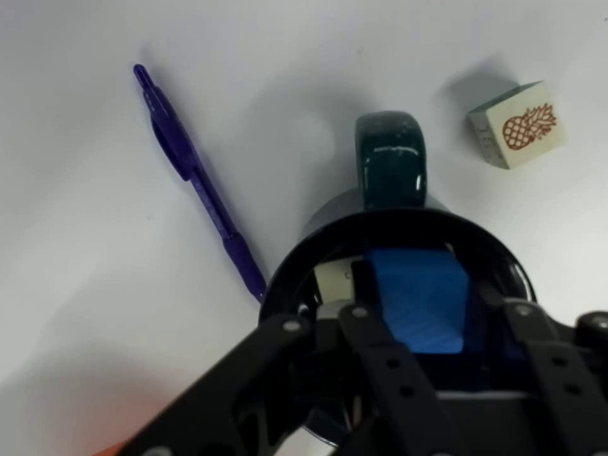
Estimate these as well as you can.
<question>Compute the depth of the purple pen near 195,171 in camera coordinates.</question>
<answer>25.1cm</answer>
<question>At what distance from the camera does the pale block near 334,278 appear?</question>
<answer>17.2cm</answer>
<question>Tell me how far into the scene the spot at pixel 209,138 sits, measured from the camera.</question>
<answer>25.2cm</answer>
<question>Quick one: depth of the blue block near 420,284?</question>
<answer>14.9cm</answer>
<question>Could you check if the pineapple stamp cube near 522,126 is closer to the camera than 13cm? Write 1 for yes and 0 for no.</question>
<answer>0</answer>
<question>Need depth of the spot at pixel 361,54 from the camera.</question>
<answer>23.5cm</answer>
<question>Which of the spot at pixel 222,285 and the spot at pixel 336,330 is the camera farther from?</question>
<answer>the spot at pixel 222,285</answer>
